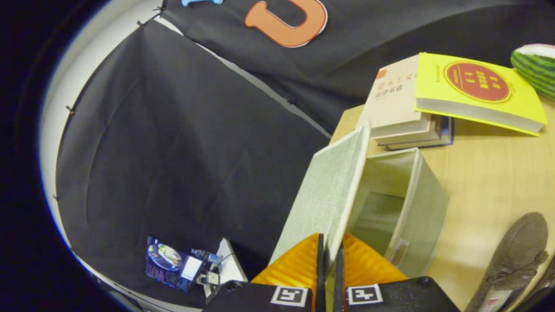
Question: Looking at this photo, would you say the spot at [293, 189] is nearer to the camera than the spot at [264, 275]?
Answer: no

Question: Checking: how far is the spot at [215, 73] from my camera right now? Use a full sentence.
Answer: Measured from the camera, the spot at [215, 73] is 0.880 meters away.

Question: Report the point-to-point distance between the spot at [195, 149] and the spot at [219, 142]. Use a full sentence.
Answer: The distance separating the spot at [195, 149] and the spot at [219, 142] is roughly 0.137 meters.

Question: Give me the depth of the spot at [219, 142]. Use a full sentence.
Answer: The distance between the lens and the spot at [219, 142] is 0.940 meters.

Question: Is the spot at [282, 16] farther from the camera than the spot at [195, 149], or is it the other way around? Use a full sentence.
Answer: Of the spot at [282, 16] and the spot at [195, 149], the one with the larger depth is the spot at [195, 149].

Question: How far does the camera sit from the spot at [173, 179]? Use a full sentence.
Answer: Along the camera's viewing axis, the spot at [173, 179] is 0.916 meters out.

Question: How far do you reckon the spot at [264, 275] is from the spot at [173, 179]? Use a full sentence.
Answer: The distance of the spot at [264, 275] from the spot at [173, 179] is about 1.005 meters.

